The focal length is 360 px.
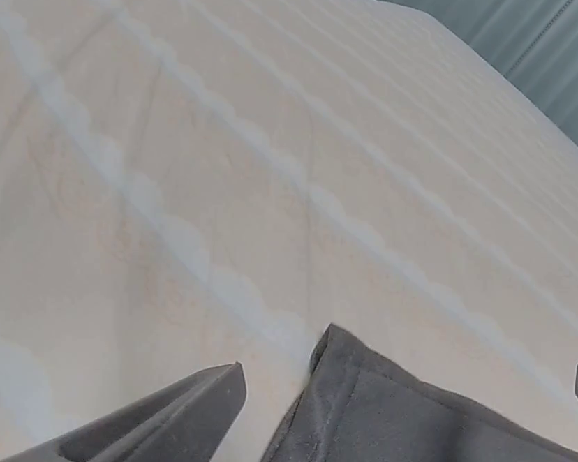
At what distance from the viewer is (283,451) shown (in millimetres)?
108

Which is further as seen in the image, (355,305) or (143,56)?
(143,56)

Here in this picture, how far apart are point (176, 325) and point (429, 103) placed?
0.367 m

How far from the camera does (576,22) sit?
0.829 m

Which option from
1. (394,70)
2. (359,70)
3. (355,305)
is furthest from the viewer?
(394,70)

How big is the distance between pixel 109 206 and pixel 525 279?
0.262m

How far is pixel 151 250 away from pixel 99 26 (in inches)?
6.57

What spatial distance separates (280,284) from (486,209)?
0.681ft

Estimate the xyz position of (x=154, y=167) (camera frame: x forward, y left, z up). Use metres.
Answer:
(0.168, 0.062, 0.028)

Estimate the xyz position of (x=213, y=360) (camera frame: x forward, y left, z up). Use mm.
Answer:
(126, 27, -44)

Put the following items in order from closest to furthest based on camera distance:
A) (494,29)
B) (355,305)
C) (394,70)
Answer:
1. (355,305)
2. (394,70)
3. (494,29)

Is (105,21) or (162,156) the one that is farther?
(105,21)

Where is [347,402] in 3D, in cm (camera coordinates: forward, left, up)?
(12.1, -1.7, -6.0)

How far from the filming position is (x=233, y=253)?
6.16 inches

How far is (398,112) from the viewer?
31.9cm

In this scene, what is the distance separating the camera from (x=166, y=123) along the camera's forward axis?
188 millimetres

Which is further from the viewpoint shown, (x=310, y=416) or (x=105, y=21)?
(x=105, y=21)

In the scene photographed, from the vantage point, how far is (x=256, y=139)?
209mm

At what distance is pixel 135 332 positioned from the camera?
0.122 meters

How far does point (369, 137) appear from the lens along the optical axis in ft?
0.871

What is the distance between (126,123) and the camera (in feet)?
0.579

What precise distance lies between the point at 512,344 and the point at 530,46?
1268 millimetres

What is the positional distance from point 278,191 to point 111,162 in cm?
8.0
